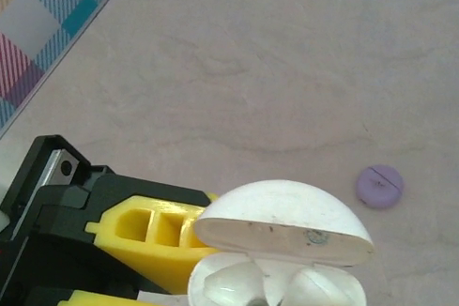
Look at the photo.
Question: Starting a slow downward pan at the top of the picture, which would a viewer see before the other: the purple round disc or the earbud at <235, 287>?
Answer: the purple round disc

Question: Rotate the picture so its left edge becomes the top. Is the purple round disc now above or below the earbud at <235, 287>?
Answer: below

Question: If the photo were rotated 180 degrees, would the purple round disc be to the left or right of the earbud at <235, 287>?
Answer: left

